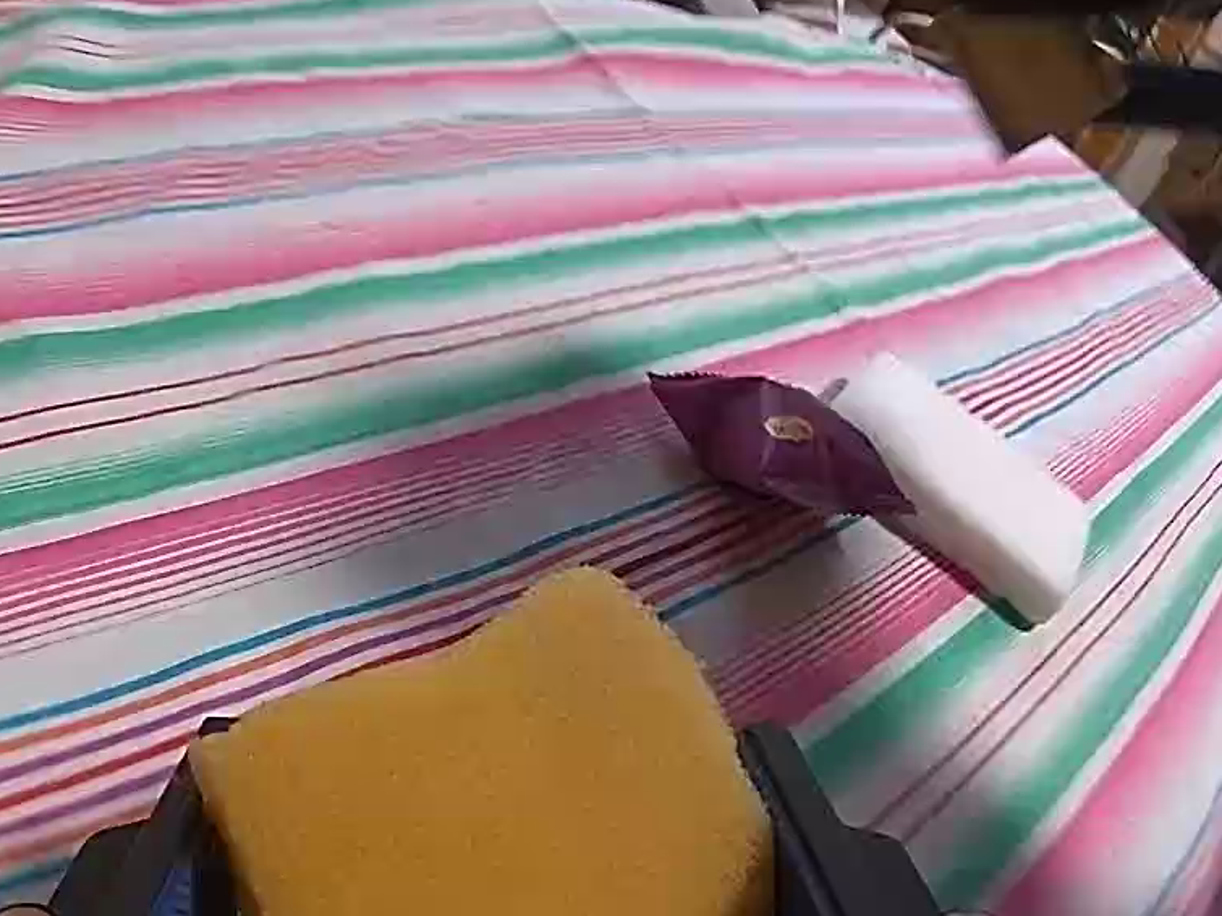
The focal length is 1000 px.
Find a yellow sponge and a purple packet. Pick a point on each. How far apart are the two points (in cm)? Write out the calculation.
Yellow sponge: at (499, 850), depth: about 9.8 cm
Purple packet: at (777, 441), depth: about 24.8 cm
Difference in the image plane: about 8.7 cm
Depth difference = 24.8 - 9.8 = 15.0 cm
Distance = sqrt(difference in the image plane^2 + depth difference^2) = sqrt(8.7^2 + 15.0^2) = 17.3 cm
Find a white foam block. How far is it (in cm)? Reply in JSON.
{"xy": [994, 513], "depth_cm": 27.6}
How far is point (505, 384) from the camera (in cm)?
28.0
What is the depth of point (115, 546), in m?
0.205
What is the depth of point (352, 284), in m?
0.288
